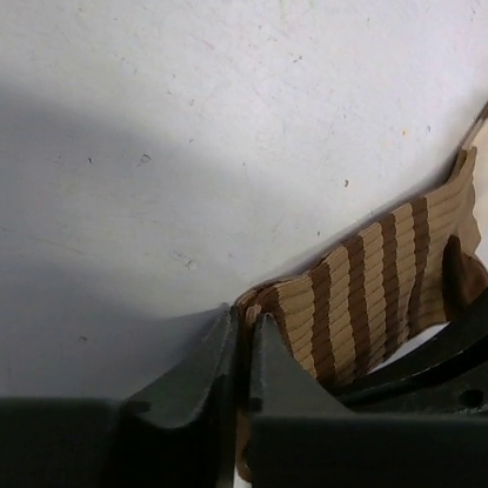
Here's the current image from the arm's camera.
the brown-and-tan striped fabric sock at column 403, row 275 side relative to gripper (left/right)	right
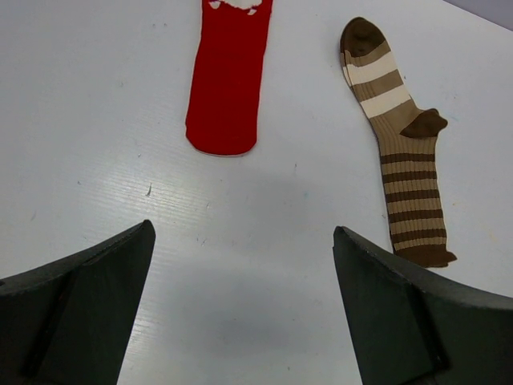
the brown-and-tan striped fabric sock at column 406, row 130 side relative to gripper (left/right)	right
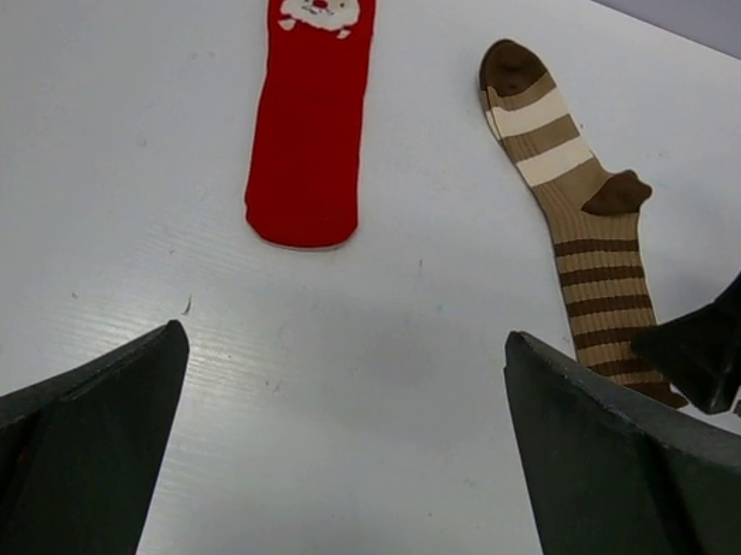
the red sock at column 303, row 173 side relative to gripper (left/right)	left
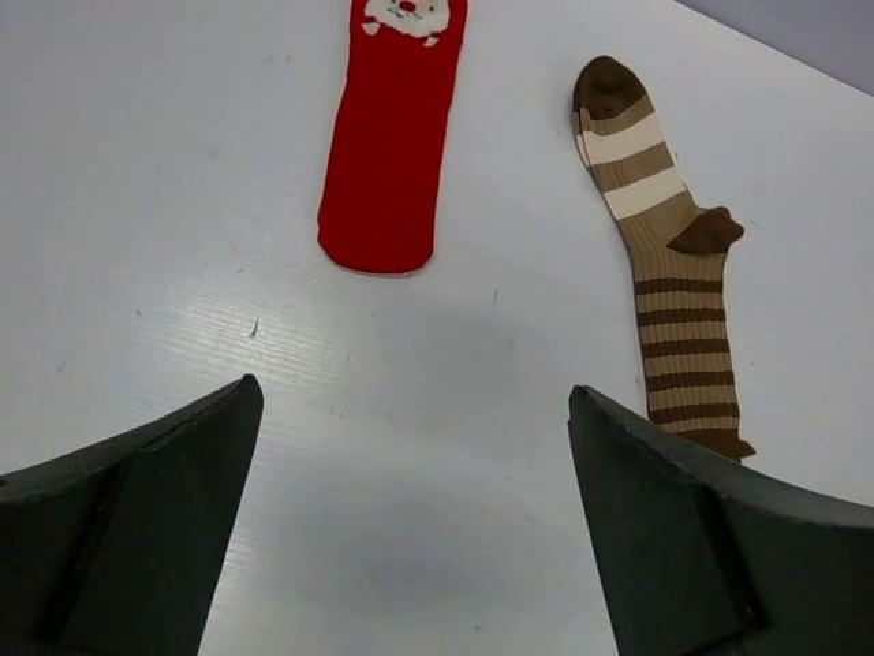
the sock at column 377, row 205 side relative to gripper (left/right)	left
